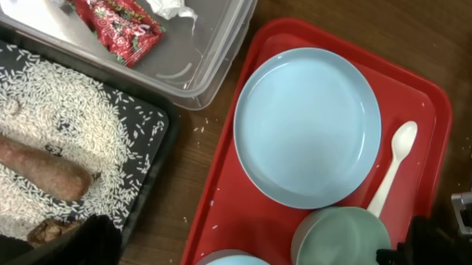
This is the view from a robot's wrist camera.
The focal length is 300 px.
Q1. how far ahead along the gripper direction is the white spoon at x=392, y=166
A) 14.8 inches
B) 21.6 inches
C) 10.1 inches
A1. C

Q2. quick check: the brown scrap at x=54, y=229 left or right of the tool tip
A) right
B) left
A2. B

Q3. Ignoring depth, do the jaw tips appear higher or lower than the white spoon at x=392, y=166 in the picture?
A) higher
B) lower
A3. B

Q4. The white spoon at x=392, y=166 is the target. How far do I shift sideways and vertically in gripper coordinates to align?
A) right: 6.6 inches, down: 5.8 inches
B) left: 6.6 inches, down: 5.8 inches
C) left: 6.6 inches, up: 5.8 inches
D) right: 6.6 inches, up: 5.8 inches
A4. A

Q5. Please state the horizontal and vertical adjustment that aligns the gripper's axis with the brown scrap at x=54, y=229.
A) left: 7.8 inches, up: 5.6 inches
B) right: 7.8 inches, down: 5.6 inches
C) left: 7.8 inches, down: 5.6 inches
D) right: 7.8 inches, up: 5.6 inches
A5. C

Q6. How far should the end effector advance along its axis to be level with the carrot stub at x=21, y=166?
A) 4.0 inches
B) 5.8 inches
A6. B

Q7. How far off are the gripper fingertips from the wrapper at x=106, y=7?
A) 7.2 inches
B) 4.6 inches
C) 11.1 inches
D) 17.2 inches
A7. C

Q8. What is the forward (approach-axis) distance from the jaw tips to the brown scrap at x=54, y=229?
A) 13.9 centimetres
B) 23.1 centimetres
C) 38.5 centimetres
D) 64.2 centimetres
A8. A

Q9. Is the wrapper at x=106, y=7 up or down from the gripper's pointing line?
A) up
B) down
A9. A

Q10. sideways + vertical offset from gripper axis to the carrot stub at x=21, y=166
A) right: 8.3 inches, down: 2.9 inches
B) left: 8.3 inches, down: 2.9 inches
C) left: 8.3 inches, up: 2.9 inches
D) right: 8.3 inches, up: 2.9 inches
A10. B

